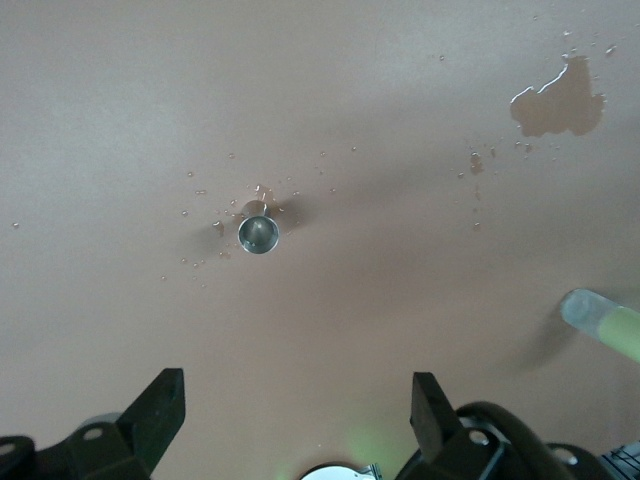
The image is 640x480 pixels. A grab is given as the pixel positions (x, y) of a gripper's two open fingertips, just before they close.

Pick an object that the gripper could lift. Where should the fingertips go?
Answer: [[230, 232], [285, 225]]

